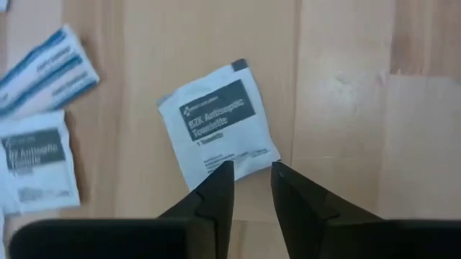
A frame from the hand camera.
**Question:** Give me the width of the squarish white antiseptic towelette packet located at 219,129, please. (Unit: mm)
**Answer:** 51 mm.

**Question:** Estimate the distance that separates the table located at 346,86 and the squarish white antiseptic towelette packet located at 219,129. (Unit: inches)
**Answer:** 2.6 in.

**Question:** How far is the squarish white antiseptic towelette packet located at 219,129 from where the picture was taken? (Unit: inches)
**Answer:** 4.7 in.

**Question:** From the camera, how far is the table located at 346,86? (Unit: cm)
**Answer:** 11.2 cm.

